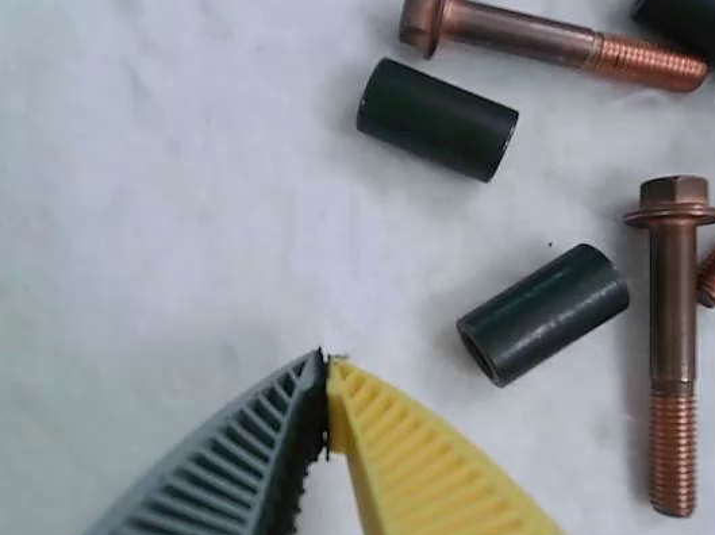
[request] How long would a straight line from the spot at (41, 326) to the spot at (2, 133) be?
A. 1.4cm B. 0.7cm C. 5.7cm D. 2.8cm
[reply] C.
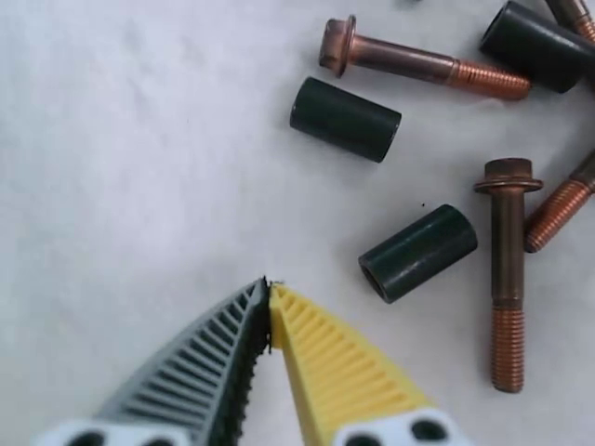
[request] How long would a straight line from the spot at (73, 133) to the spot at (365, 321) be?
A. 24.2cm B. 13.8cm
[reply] B.
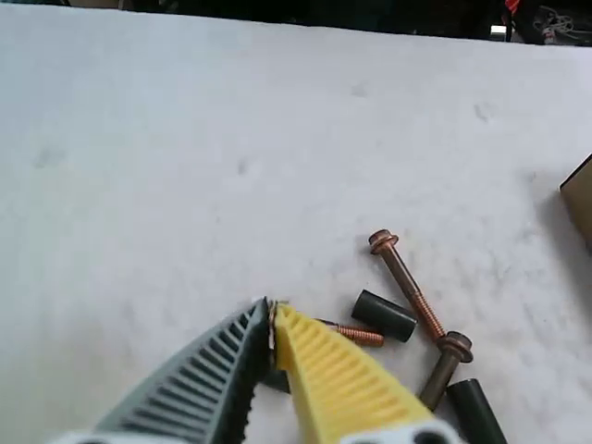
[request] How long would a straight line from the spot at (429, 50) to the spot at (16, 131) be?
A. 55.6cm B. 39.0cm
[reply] B.
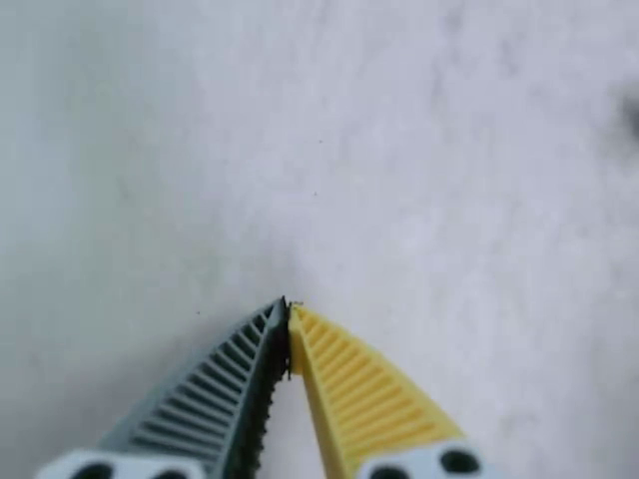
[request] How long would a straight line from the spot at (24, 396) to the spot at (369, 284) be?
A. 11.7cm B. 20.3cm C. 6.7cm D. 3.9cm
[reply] A.
